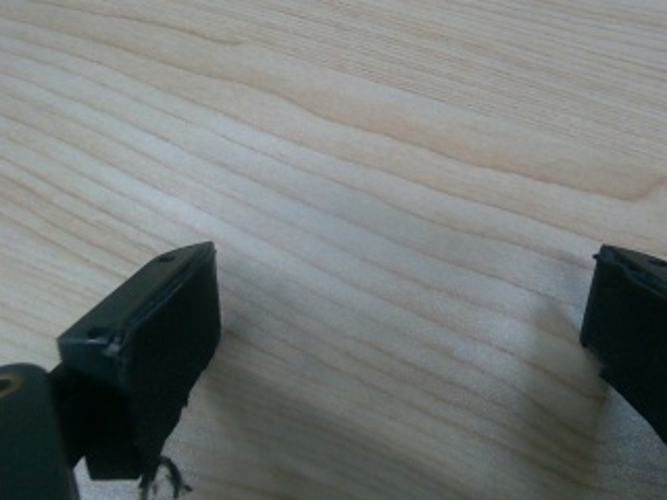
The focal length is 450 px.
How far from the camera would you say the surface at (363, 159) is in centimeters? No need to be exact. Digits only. 13
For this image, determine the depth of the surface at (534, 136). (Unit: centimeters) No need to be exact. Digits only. 13
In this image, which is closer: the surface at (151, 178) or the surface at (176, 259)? surface at (176, 259)
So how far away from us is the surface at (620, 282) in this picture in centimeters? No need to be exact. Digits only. 8
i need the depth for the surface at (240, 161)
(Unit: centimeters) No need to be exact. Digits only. 13
